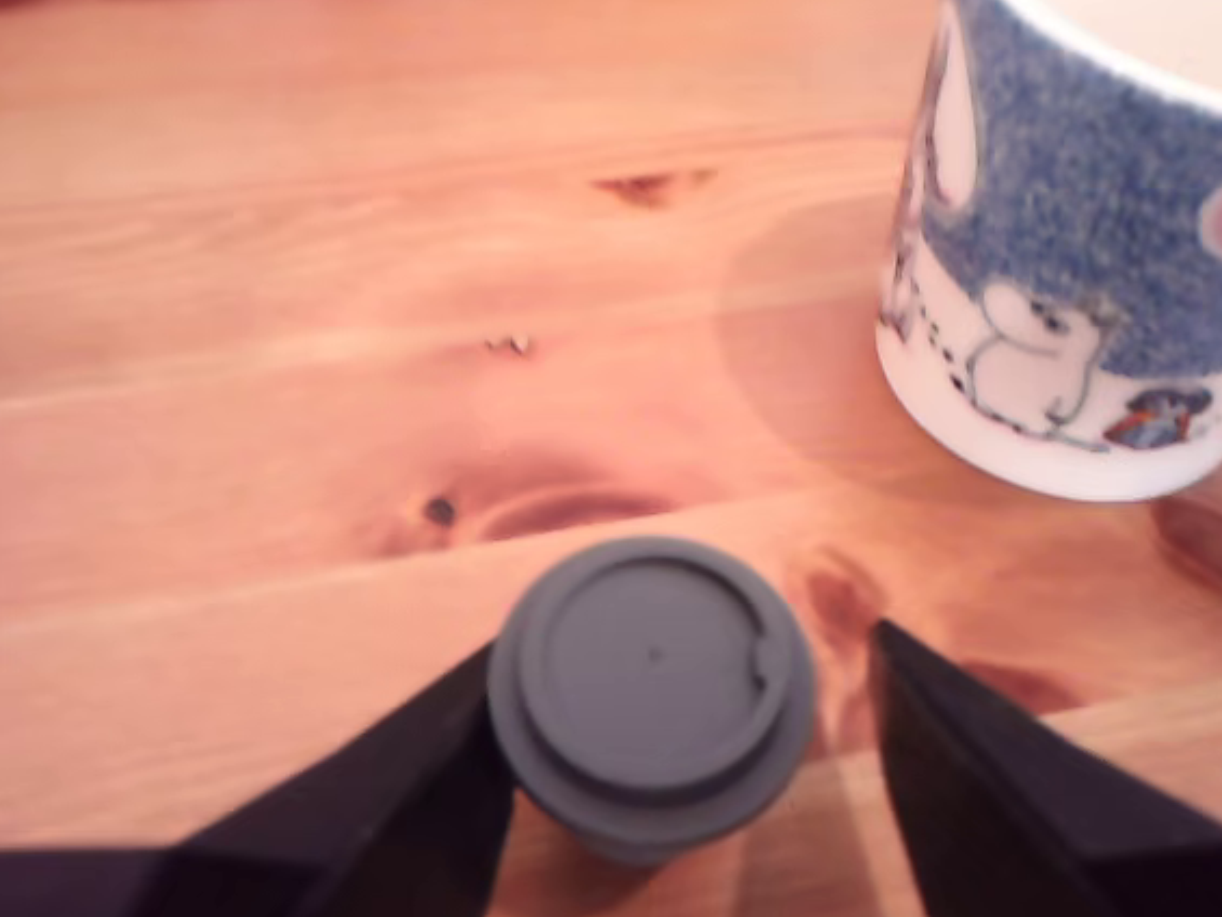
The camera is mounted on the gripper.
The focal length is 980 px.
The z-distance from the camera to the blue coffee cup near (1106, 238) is 5.1 inches.
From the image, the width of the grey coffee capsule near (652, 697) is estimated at 1.4 inches.
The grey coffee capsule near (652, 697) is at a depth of 4.1 inches.
